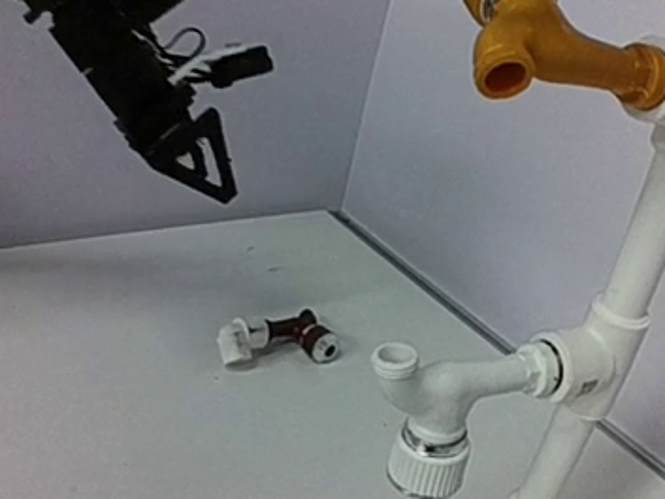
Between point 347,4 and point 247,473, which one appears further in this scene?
point 347,4

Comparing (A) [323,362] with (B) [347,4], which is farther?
(B) [347,4]

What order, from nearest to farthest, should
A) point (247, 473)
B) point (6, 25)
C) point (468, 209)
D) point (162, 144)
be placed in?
point (162, 144), point (247, 473), point (6, 25), point (468, 209)

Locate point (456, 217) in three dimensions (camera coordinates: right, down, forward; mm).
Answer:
(186, -48, 958)

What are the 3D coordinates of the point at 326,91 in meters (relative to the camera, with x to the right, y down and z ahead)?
(-0.012, -0.261, 1.056)

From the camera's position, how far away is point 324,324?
0.829 metres

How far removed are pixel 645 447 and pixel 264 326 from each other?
1.613 feet

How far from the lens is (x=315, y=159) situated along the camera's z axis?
1.114m

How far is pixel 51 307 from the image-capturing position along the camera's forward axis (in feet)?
2.444

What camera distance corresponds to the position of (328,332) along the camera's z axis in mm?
752

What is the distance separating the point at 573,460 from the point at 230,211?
0.799 metres

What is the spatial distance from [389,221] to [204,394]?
518 mm

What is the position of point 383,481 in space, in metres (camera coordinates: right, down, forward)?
(0.046, 0.225, 0.602)

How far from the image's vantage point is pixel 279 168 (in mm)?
1078

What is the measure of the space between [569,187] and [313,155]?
1.539 ft

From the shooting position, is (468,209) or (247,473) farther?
(468,209)

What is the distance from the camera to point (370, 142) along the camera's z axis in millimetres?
1113

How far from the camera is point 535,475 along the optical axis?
353mm

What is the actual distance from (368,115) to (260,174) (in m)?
0.216

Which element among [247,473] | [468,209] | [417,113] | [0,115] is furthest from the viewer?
[417,113]

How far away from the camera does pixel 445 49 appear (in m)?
0.948

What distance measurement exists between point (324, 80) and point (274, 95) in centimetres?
9.7

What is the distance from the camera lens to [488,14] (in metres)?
0.231
